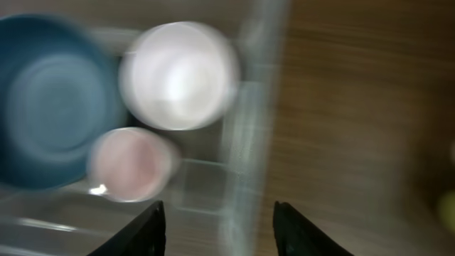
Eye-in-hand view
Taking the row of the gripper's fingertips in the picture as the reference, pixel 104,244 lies below it.
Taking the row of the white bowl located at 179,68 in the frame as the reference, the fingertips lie below it.
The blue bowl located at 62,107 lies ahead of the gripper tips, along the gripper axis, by 21.6 cm.
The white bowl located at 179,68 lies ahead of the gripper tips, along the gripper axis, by 22.1 cm.
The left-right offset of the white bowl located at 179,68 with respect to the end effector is 5.9 cm to the left.
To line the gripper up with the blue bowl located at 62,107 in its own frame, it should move 22.0 cm to the left and 3.2 cm down.
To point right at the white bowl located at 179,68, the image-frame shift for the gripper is up.
